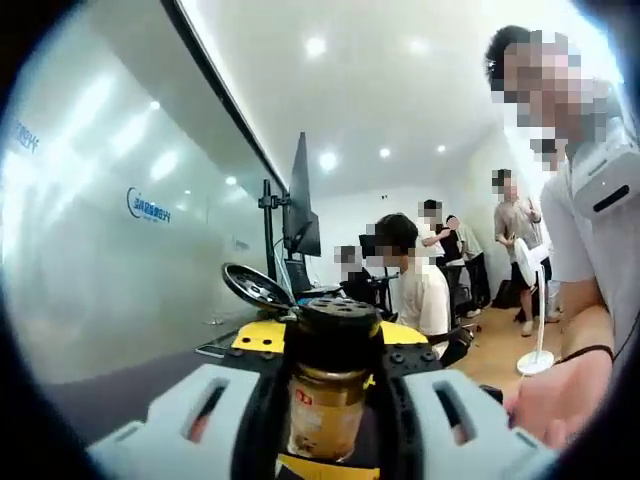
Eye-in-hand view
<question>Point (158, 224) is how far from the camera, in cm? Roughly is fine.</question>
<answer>Roughly 63 cm.</answer>
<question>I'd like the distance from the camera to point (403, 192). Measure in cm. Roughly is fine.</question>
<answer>Roughly 345 cm.</answer>
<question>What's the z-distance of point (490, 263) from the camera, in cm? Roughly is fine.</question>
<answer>Roughly 239 cm.</answer>
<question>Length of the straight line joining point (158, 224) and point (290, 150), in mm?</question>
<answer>Roughly 1827 mm.</answer>
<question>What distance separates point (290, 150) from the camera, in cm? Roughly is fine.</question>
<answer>Roughly 222 cm.</answer>
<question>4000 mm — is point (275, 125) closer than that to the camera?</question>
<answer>Yes.</answer>
